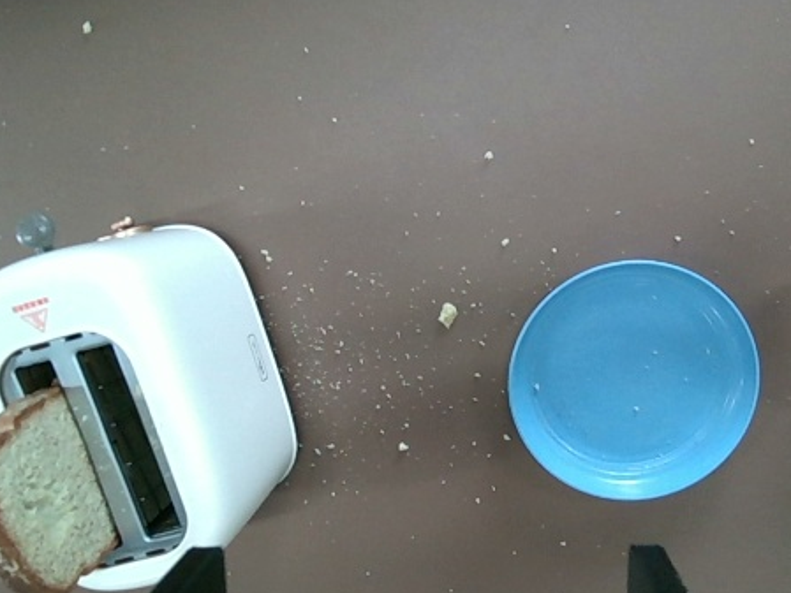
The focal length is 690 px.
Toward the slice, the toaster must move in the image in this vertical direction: down.
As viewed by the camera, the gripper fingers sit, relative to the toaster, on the right.
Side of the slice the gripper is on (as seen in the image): right
